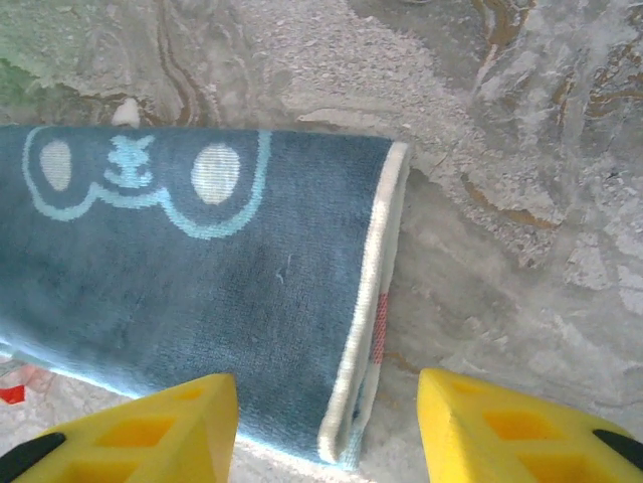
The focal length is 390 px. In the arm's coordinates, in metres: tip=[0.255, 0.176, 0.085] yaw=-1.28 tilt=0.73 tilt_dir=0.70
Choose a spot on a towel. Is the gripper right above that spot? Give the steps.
Towel: at (173, 256)
Spot straight below the gripper: (382, 365)
Offset right in the image ~ -0.092 m
Offset up in the image ~ 0.048 m
Image right, in the arm's axes = (cos(yaw), sin(yaw)) = (cos(-1.28), sin(-1.28)) = (0.287, -0.958)
Image up, in the arm's axes = (-sin(yaw), cos(yaw)) = (0.958, 0.287)
Move = offset right * image right + offset up * image up = -0.092 * (0.287, -0.958) + 0.048 * (0.958, 0.287) = (0.020, 0.102) m
Goal = tip + move = (0.255, 0.176) + (0.020, 0.102) = (0.275, 0.278) m
Length of the move = sqrt(0.020**2 + 0.102**2) = 0.104 m
Lined up (within 0.02 m)? 0.104 >= 0.02, so no
